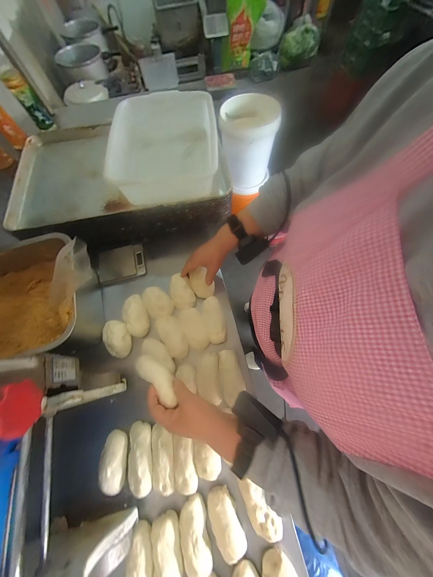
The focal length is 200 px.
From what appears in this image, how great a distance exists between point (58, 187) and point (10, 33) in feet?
5.106

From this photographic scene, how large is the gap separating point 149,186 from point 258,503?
26.55 inches

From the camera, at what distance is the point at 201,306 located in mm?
502

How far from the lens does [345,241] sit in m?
0.188

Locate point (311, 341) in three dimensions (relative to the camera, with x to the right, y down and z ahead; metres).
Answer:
(0.101, 0.057, 0.210)

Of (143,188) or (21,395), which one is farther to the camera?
(143,188)

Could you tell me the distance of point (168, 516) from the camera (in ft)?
1.178

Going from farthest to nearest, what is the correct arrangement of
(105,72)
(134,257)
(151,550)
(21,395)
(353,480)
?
(105,72)
(134,257)
(151,550)
(353,480)
(21,395)

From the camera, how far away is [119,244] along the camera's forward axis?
594mm

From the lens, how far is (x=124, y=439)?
402 mm

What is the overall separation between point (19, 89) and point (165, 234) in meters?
0.758

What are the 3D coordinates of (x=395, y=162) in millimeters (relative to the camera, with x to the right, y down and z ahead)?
(156, -110, 171)

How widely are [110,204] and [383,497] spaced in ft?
2.350

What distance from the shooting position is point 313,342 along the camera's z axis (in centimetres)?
20.7

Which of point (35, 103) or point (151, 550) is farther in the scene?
point (35, 103)

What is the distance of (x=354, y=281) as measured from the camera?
185 millimetres

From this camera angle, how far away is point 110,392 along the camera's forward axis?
39.6cm

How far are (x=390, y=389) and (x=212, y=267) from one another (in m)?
0.379

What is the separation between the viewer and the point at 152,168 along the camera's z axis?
60.2 centimetres

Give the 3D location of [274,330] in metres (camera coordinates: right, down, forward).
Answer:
(0.094, 0.068, 0.318)

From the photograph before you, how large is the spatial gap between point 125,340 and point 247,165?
1288 millimetres

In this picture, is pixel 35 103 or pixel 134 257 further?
pixel 35 103

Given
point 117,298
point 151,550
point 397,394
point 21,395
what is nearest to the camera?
point 397,394
